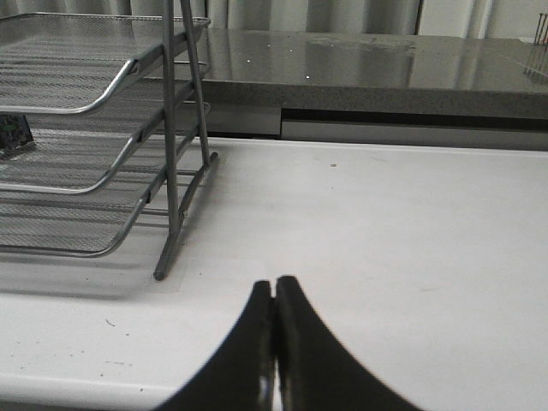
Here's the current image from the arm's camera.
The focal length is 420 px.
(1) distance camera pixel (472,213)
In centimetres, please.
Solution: Pixel (472,213) appears at a camera distance of 50.7 cm.
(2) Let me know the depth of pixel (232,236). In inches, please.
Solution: Pixel (232,236) sits 17.9 in from the camera.
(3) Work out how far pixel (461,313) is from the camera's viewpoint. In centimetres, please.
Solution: In camera coordinates, pixel (461,313) has a depth of 36.2 cm.
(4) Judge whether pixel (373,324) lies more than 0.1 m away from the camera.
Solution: Yes
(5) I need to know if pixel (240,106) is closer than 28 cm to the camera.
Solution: No
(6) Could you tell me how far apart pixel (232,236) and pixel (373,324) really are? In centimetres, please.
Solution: Pixel (373,324) lies at a distance from pixel (232,236) of about 17.6 cm.
